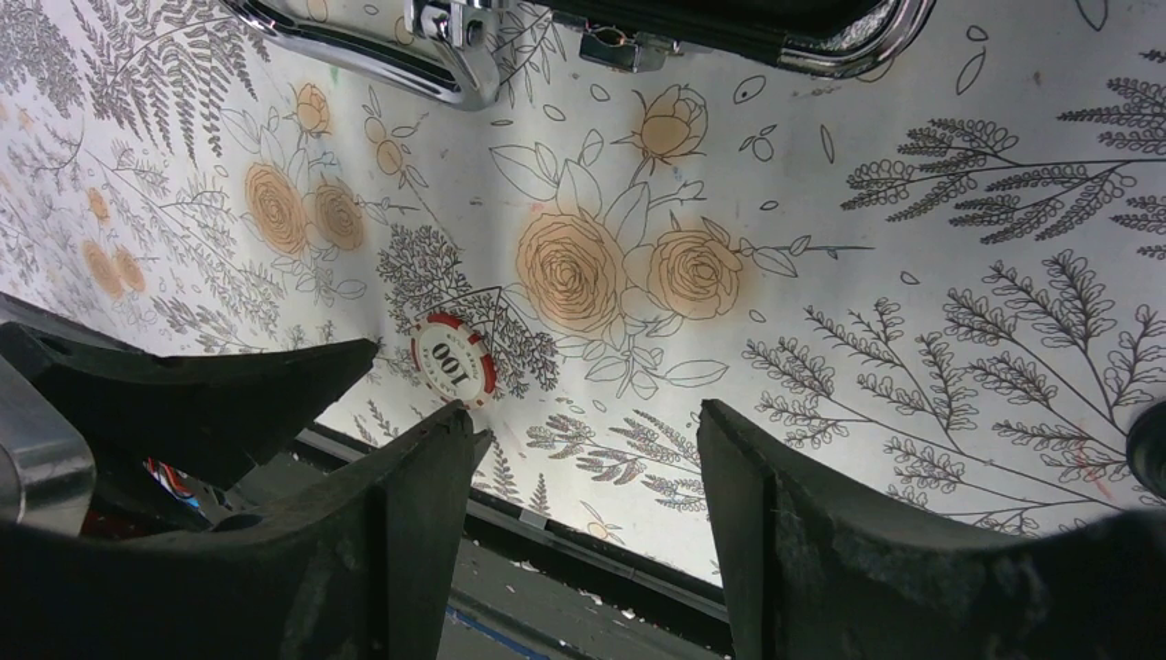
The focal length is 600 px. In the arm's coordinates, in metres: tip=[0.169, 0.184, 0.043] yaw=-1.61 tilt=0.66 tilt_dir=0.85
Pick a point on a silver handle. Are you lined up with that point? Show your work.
Silver handle: at (459, 83)
Where the gripper would land if it went straight down: (655, 345)
Error right in the image ≈ -0.050 m
Error up in the image ≈ 0.073 m
Image right, in the arm's axes = (cos(yaw), sin(yaw)) = (cos(-1.61), sin(-1.61)) = (-0.039, -0.999)
Image up, in the arm's axes = (-sin(yaw), cos(yaw)) = (0.999, -0.039)
Move = error right × image right + error up × image up = -0.050 × (-0.039, -0.999) + 0.073 × (0.999, -0.039) = (0.075, 0.047) m
New position = tip + move = (0.169, 0.184) + (0.075, 0.047) = (0.244, 0.231) m
Distance to move = √(0.075² + 0.047²) = 0.089 m
Lined up (within 0.02 m)? 0.089 ≥ 0.02, so no
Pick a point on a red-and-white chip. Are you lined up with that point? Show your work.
Red-and-white chip: at (451, 358)
Where the gripper would land if it went straight down: (655, 345)
Error right in the image ≈ -0.084 m
Error up in the image ≈ -0.026 m
Image right, in the arm's axes = (cos(yaw), sin(yaw)) = (cos(-1.61), sin(-1.61)) = (-0.039, -0.999)
Image up, in the arm's axes = (-sin(yaw), cos(yaw)) = (0.999, -0.039)
Move = error right × image right + error up × image up = -0.084 × (-0.039, -0.999) + (-0.026) × (0.999, -0.039) = (-0.023, 0.085) m
New position = tip + move = (0.169, 0.184) + (-0.023, 0.085) = (0.146, 0.269) m
Distance to move = √((-0.023)² + 0.085²) = 0.088 m
Lined up (within 0.02 m)? 0.088 ≥ 0.02, so no
